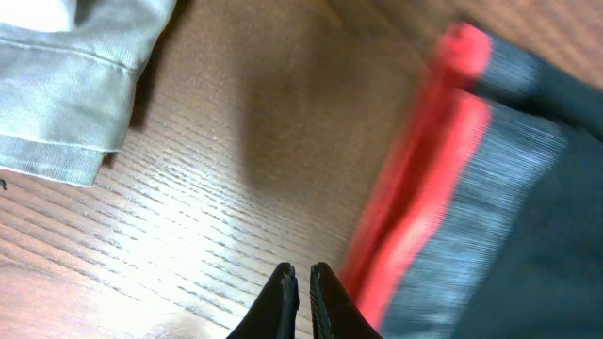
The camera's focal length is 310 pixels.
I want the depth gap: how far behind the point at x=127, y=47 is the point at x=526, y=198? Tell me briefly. Just about 8.7 cm.
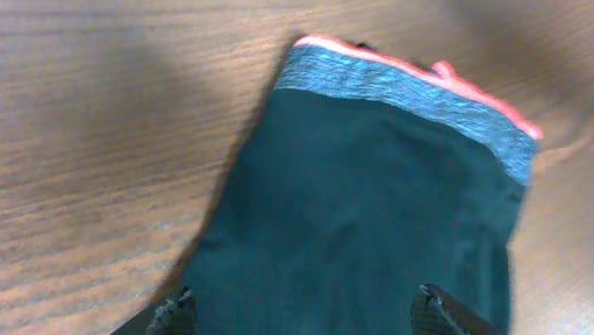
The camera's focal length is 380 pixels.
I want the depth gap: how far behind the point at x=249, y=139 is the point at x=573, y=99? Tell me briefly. Just about 11.0 cm.
